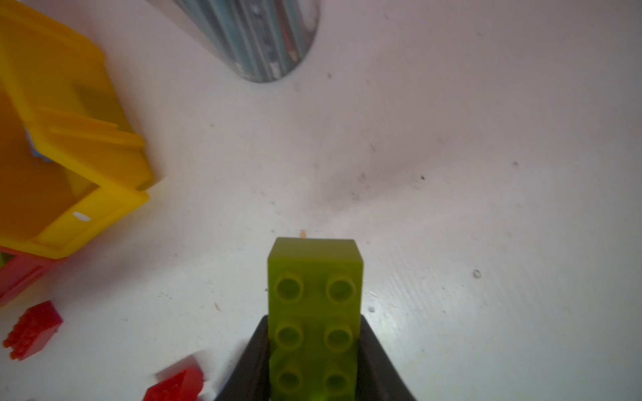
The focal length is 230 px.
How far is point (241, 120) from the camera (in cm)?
19.1
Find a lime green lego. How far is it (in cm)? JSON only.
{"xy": [315, 269], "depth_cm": 7.3}
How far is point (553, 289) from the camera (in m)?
0.146
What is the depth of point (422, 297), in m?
0.167
